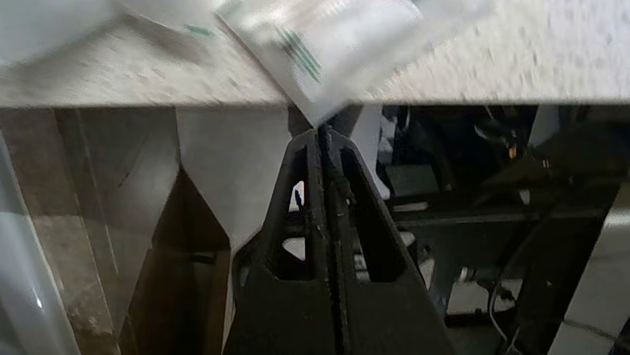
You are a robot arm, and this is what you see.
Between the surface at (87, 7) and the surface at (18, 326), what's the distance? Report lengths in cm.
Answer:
59.9 centimeters
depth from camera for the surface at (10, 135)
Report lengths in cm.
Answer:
44.9 centimeters
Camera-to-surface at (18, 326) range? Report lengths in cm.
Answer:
57.8 centimeters
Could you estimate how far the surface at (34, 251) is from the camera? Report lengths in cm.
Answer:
52.7 centimeters
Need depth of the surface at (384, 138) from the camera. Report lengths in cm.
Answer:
94.8 centimeters
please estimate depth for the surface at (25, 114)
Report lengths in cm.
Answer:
43.9 centimeters
